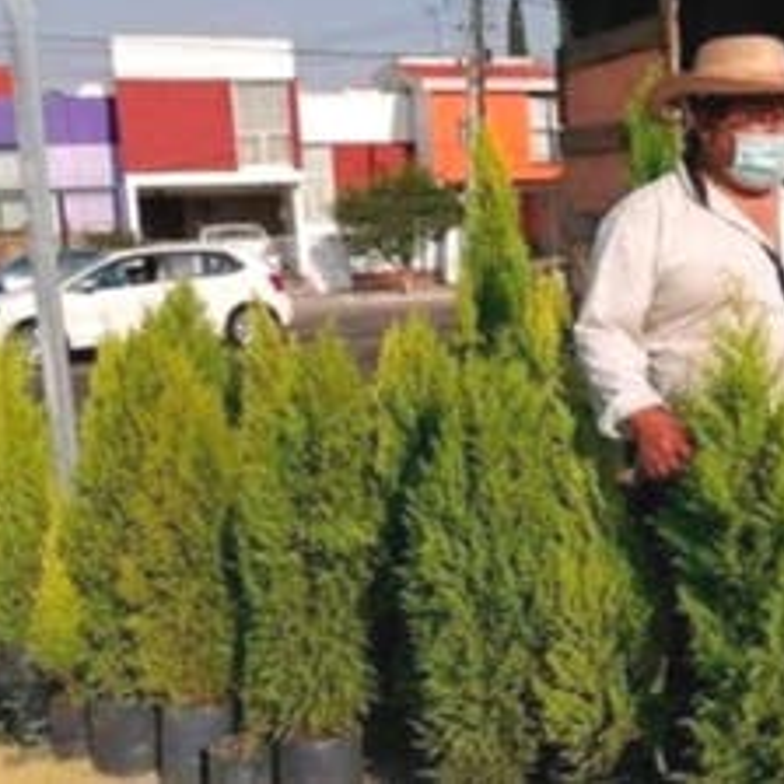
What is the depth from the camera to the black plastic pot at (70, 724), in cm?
371.5
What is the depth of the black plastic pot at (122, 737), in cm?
358.2
